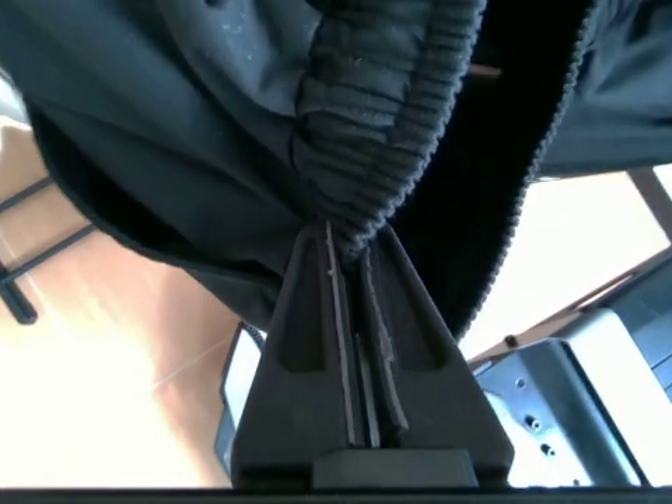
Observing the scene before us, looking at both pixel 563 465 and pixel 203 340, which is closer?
pixel 563 465

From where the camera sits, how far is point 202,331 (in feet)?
3.868

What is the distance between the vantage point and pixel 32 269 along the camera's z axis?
1126 millimetres

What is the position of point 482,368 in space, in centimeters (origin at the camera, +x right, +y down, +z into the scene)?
(12.8, 10.3, 40.8)

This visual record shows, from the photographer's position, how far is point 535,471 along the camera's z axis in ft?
1.264

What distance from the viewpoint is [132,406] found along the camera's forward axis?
3.681 ft

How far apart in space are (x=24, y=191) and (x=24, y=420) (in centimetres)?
58.5

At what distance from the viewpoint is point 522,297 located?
139.3cm

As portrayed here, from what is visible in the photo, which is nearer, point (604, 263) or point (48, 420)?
point (48, 420)

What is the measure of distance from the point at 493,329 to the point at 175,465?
951 mm

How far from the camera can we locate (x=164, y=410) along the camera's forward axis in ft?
3.721

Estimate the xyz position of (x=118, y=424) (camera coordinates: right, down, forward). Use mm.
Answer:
(-549, 436, 1110)

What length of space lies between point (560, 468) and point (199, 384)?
3.132ft

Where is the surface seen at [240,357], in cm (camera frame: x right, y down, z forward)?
(-24.0, 26.3, 112.2)

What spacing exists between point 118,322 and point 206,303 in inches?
9.06

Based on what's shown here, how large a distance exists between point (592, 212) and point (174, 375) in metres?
1.338

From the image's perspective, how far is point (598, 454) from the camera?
1.280 ft

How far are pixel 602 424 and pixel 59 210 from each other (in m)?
1.254

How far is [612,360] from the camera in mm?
389

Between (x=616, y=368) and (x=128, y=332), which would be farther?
(x=128, y=332)

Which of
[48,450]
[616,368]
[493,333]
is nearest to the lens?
[616,368]

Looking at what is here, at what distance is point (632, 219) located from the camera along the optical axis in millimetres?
1488

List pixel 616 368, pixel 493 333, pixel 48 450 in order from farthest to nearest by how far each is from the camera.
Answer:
pixel 493 333 > pixel 48 450 > pixel 616 368
